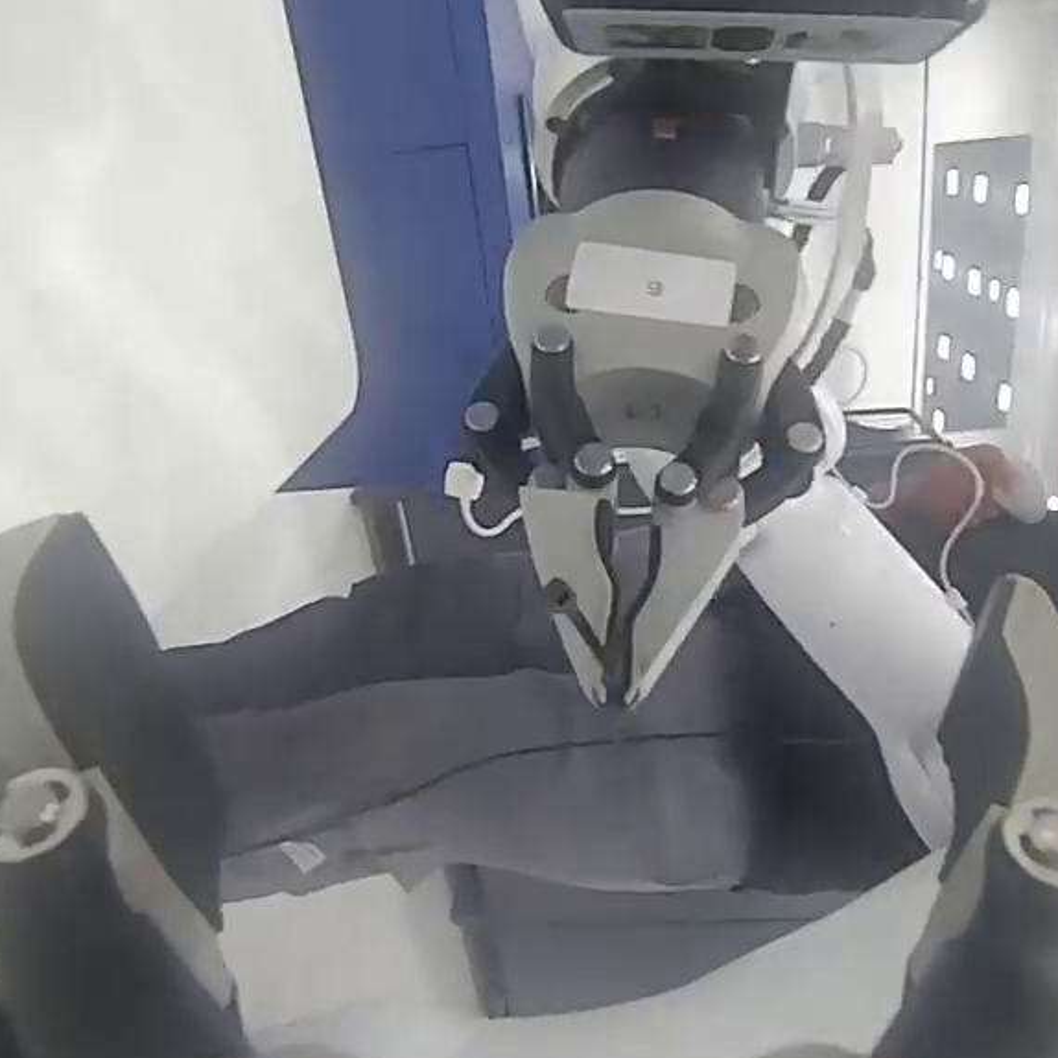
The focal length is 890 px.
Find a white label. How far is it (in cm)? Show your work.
Pixel: (627, 281)
Edge pixels: (570, 273), (733, 294)
Apparent size = sqrt((733 - 570)^2 + (294 - 273)^2) = 164 px
Real size ≈ 3.8 cm
Depth = focal length * real size / apparent size = 890 * 3.8 / 164 = 20.6 cm
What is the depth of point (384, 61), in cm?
73.1
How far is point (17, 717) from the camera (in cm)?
8.0
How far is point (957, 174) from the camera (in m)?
6.974
